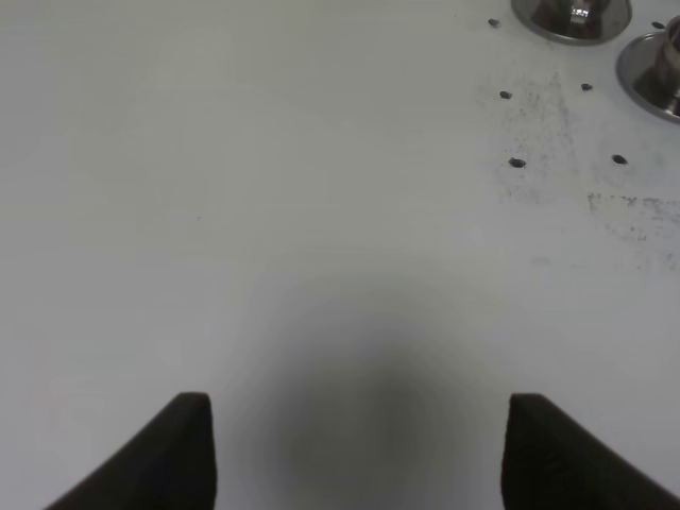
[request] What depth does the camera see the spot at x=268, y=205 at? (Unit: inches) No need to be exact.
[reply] 15
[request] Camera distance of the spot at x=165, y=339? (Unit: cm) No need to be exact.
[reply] 34
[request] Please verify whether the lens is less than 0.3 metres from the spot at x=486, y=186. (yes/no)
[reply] No
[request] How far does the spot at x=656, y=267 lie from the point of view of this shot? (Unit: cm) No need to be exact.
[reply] 38
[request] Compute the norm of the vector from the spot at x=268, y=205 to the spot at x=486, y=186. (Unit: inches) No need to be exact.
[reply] 5
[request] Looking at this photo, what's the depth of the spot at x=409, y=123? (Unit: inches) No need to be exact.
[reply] 17
